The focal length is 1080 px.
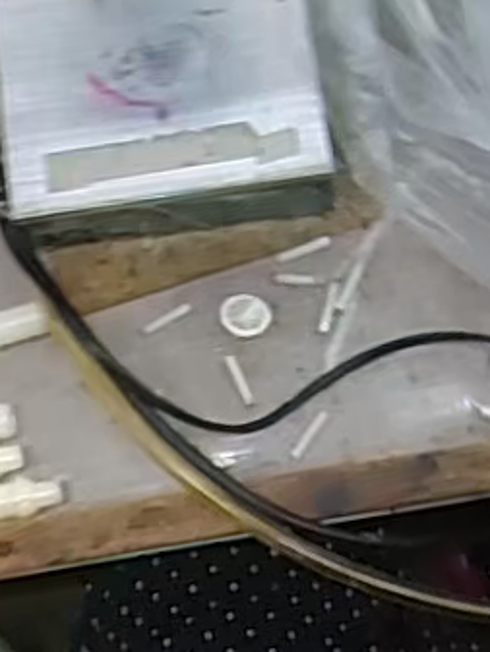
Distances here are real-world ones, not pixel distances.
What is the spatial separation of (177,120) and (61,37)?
2.23 inches

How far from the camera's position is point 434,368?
433 millimetres

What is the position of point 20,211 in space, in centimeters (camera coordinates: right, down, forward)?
(-8.4, -4.3, 40.4)

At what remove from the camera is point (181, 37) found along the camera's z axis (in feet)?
1.36

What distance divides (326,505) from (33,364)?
0.13 m

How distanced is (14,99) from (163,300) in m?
0.10

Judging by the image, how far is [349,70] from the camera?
42.6cm

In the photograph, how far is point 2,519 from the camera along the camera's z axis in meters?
0.41

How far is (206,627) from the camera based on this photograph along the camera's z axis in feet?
1.66

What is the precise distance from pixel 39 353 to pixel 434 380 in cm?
16.0

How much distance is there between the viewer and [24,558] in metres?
0.40

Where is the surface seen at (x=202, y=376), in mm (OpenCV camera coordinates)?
(-17, 20, 437)

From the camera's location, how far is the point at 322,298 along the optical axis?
44.0 cm

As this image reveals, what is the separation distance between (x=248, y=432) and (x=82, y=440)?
68 millimetres

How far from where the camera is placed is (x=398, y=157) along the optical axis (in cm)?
42.8

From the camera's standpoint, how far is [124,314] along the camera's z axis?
444 millimetres

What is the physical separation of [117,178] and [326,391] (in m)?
0.12

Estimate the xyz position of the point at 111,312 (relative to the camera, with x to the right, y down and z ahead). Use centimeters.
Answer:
(-5.5, -0.6, 44.4)
